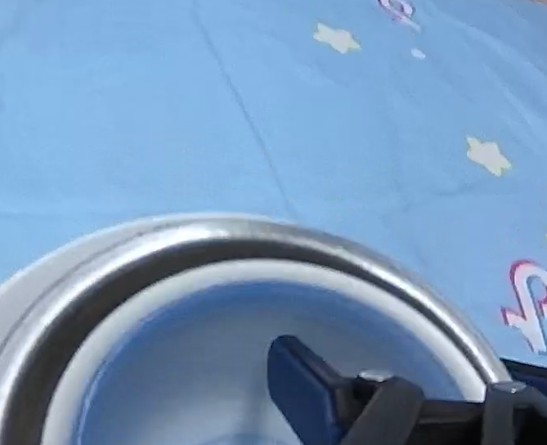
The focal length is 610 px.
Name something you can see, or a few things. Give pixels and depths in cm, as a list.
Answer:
- bench (127, 80): 31.2 cm
- nested bowls (234, 358): 15.8 cm

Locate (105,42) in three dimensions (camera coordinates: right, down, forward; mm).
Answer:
(-94, -104, 329)

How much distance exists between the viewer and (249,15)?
0.41 meters

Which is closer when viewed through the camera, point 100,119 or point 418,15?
point 100,119

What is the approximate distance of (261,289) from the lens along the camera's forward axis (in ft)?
0.51

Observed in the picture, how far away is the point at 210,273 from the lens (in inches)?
5.96

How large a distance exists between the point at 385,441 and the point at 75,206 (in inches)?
7.51

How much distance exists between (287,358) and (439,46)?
0.41 metres

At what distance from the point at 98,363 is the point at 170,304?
0.077 ft

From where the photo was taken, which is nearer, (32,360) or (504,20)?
(32,360)

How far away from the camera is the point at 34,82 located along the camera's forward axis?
0.940 feet

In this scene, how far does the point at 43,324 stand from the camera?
12.8 centimetres

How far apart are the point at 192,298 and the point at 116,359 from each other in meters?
0.03

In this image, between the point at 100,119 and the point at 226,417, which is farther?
the point at 100,119

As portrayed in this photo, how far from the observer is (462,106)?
422 millimetres

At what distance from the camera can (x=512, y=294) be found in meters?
0.30

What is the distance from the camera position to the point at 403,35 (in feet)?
1.54

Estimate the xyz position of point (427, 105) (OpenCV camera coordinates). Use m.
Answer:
(0.107, -0.078, 0.405)
